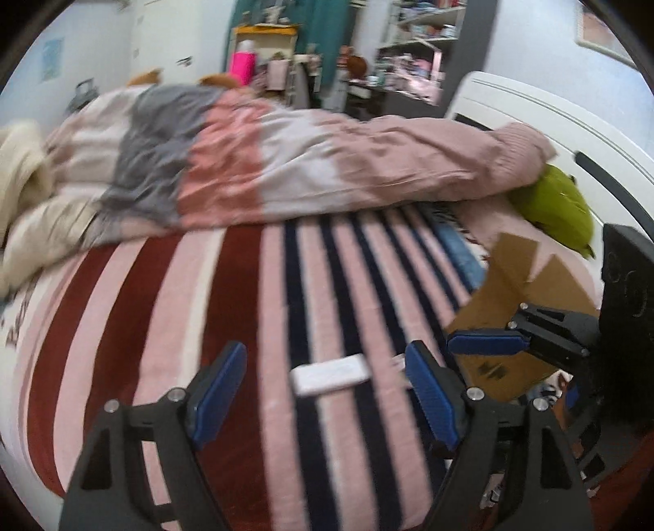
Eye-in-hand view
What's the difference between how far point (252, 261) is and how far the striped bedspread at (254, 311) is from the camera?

6.5 cm.

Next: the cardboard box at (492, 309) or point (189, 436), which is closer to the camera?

Point (189, 436).

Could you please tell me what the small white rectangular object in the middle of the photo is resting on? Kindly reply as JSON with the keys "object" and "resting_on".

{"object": "small white rectangular object", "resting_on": "striped bed covering"}

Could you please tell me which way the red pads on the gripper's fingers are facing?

The pads on the gripper's fingers are blue rather than red, and they face inward towards each other.

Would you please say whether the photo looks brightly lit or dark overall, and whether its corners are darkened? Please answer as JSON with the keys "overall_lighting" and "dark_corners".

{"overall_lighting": "brightly lit", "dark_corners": true}

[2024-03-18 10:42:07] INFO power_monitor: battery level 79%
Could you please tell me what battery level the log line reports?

79%

